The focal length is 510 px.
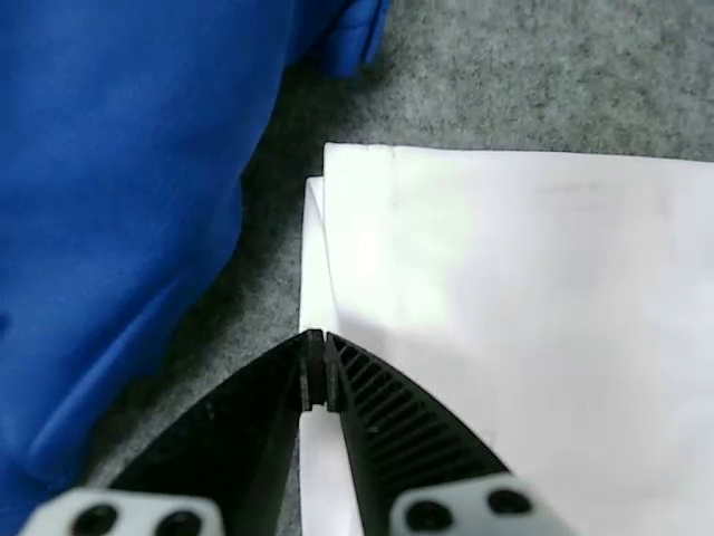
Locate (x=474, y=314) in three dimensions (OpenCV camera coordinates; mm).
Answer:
(35, 14, 138)

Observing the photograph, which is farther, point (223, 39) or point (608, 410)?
point (608, 410)

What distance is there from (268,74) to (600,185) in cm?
9.8

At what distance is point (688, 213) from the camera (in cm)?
14.3

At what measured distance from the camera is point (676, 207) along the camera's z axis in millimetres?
143

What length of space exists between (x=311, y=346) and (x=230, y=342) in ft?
0.095

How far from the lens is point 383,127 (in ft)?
0.465

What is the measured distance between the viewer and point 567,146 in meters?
0.146

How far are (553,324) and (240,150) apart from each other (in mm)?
95

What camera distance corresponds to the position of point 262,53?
97 millimetres

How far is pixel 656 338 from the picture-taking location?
140 millimetres

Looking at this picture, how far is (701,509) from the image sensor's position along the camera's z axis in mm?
139

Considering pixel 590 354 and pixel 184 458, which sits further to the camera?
pixel 590 354

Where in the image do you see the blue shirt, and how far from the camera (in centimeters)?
[123, 201], 9.4 centimeters

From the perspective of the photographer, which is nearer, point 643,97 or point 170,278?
point 170,278

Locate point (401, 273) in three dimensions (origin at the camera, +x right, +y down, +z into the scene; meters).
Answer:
(0.015, 0.003, 0.138)

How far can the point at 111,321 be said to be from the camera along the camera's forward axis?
0.100 m
